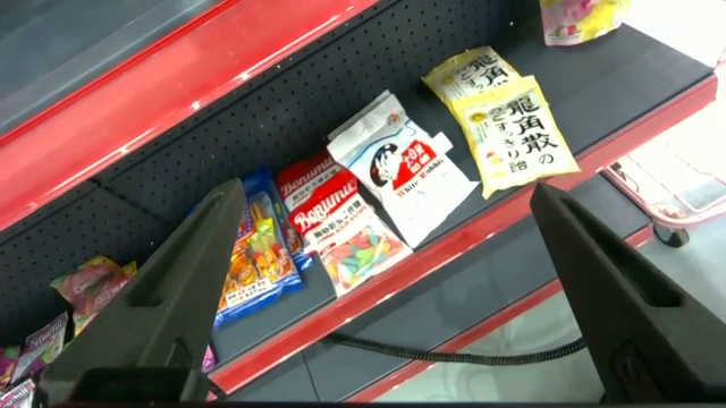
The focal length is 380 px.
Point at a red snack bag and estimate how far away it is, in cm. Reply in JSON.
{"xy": [338, 224], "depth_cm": 56.3}
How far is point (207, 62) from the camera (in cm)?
20.7
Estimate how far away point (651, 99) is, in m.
0.547
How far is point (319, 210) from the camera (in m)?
0.577
